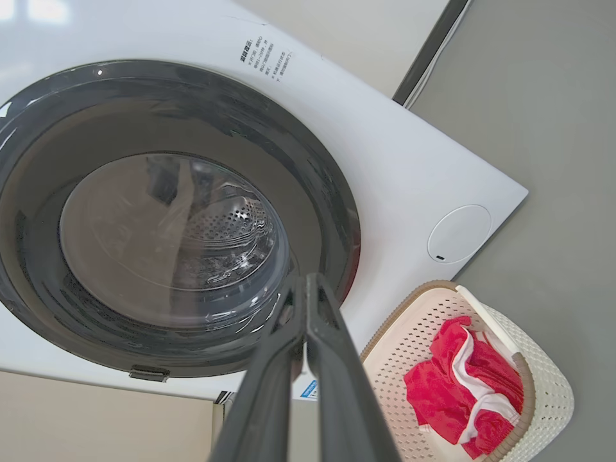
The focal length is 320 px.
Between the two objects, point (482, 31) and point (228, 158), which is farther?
point (482, 31)

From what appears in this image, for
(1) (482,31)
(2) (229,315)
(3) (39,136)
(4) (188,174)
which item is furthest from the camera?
(1) (482,31)

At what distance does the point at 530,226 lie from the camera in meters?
0.49

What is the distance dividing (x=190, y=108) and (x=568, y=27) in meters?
0.67

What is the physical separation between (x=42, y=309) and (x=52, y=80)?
30.7cm

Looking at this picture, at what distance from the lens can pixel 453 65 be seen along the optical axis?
790 mm

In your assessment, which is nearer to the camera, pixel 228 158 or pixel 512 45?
pixel 228 158

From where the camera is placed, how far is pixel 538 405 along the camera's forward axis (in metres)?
0.29

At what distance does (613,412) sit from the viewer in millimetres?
338

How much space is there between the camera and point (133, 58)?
11.98 inches

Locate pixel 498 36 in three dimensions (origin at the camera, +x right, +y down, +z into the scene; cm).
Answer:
(42.5, -43.3, 68.2)

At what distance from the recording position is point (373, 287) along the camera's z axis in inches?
20.98

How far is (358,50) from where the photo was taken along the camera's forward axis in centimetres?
75.7

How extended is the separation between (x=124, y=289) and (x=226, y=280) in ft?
0.51

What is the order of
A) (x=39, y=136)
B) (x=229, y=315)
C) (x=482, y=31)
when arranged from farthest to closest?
(x=482, y=31) > (x=229, y=315) > (x=39, y=136)

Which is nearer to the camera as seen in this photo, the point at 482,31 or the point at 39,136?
the point at 39,136

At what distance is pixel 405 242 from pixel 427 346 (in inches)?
7.48

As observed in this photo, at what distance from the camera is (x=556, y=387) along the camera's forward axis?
336mm

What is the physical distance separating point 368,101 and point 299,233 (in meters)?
0.18

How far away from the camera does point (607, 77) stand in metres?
0.46

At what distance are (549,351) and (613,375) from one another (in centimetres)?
7.2

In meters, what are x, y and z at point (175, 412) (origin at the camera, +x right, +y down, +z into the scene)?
(-0.580, 0.800, 1.344)

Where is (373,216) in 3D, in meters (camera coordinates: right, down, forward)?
(0.095, -0.020, 0.453)
